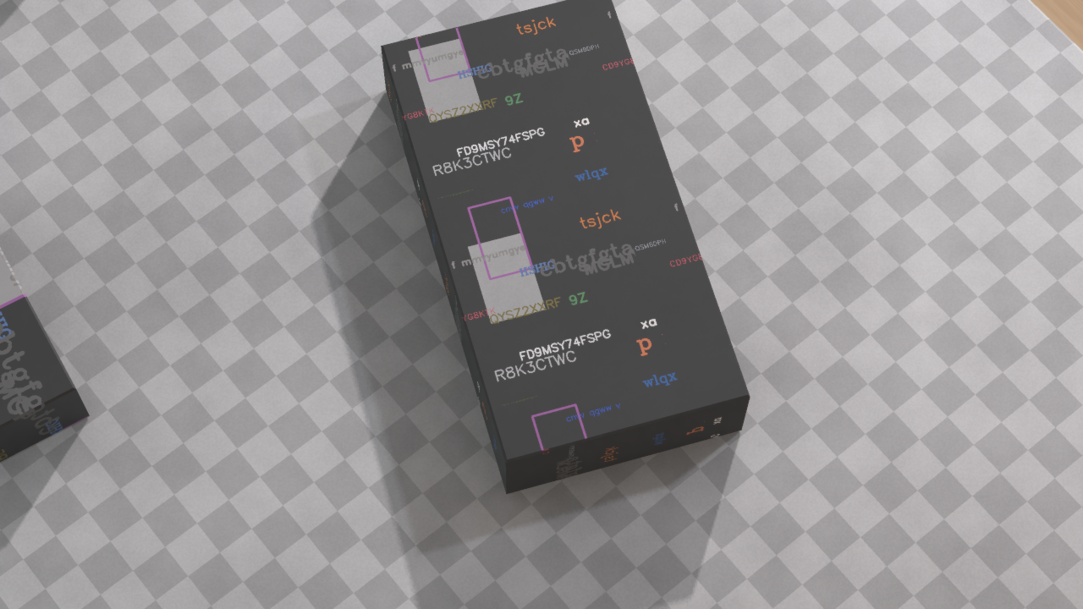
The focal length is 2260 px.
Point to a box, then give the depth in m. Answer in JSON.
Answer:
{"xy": [562, 242], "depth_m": 0.818}

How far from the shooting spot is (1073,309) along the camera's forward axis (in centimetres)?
84.7

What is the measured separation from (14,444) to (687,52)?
0.983 feet

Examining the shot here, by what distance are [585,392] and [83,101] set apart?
239mm

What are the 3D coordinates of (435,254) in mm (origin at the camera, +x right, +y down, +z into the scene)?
(-40, -19, 851)

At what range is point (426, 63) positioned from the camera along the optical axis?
847mm

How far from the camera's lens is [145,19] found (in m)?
0.894

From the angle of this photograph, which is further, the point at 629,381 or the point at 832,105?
the point at 832,105

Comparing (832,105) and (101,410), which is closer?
(101,410)

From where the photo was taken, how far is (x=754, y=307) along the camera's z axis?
0.847m

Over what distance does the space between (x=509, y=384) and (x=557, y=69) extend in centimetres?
12.8

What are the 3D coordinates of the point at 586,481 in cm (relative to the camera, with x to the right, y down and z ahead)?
(1.6, 6.4, 81.9)

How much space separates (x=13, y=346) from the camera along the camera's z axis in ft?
2.648

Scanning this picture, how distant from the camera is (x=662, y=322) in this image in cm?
80.5

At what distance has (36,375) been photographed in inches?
31.61

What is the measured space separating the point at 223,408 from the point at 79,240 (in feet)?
0.294

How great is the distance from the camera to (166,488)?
81.7 centimetres
